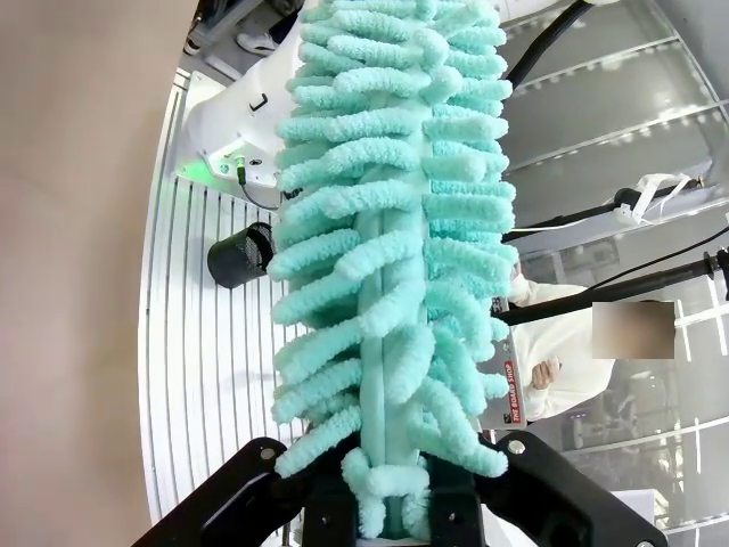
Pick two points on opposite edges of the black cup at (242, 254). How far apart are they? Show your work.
Physical span ≈ 7.7 cm
Opposite edges: (232, 235), (255, 278)
Apparent span = √((255 − 232)² + (278 − 235)²) = 49 px
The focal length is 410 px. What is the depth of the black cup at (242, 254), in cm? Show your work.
Distance from the camera = focal length × physical span / apparent span = 410 × 7.7 / 49 = 64.4 cm
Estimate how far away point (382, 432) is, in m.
0.097
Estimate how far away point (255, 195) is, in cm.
74.2
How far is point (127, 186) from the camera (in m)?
0.394
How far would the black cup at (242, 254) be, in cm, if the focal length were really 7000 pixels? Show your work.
Distance from the camera = focal length × physical span / apparent span = 7000 × 7.7 / 49 = 1100.0 cm
